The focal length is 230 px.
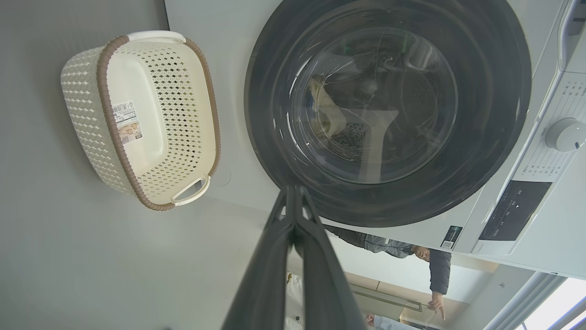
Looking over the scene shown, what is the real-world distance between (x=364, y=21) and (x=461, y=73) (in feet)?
0.59

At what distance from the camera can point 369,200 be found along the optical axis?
478mm

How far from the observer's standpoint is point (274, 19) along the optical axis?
362mm

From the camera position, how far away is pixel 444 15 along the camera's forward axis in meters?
0.32

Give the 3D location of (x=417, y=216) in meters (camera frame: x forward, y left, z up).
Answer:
(0.435, -0.243, -0.108)

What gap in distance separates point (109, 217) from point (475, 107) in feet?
2.34

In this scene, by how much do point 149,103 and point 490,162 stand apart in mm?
672

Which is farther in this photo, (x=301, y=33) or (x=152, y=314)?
(x=152, y=314)

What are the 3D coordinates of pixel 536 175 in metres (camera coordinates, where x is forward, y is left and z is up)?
(0.387, -0.444, -0.026)

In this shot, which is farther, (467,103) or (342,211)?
(342,211)

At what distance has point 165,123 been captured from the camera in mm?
511

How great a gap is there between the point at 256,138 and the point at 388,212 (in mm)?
315

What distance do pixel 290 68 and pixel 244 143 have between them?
201 mm

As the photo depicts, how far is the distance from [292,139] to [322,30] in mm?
220

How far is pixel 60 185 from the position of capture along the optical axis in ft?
1.19

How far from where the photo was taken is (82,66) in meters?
0.27

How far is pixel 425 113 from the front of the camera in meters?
0.42

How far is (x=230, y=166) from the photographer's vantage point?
0.57 meters

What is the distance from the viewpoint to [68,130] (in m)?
0.36

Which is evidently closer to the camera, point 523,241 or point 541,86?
point 541,86

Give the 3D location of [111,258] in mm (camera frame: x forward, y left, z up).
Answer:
(462, 387, -206)
